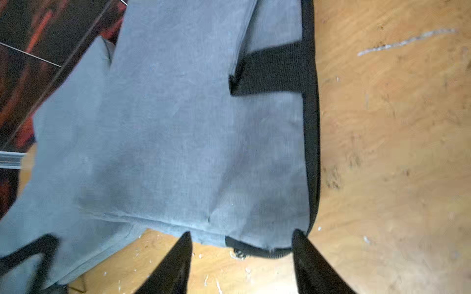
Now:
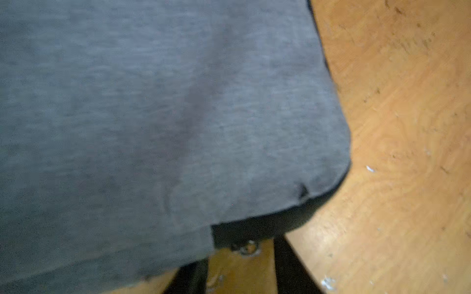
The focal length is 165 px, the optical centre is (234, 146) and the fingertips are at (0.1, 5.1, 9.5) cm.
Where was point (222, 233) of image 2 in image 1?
[228, 240]
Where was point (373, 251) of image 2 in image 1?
out of view
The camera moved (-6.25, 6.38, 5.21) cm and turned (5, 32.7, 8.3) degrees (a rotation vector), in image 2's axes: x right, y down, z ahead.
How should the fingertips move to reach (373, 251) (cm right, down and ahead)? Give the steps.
Match in image 1: out of view, so can't triangulate
Depth by eye ≈ 10.6 cm
Right of the camera ≈ 8.9 cm
Down from the camera ≈ 6.3 cm
From the fingertips = (right, down, depth) - fingertips = (8.9, 6.3, 10.6) - (0.1, 5.1, 9.5) = (8.8, 1.2, 1.1) cm
Between the fingers? no
